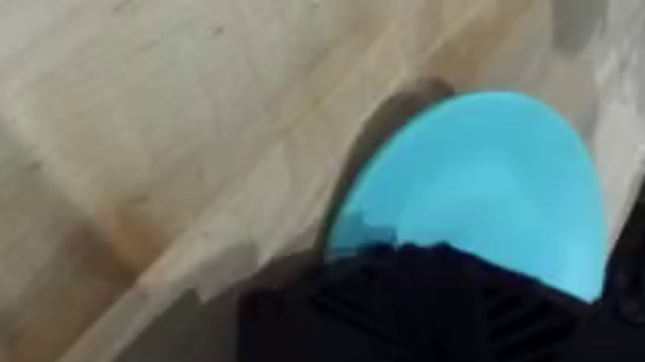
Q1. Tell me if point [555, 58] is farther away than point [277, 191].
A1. Yes.

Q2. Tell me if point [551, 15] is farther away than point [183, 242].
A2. Yes.

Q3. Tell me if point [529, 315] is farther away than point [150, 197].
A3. Yes.

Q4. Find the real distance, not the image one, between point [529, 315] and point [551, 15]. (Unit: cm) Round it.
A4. 19 centimetres.

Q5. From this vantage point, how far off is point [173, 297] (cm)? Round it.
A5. 15 centimetres.

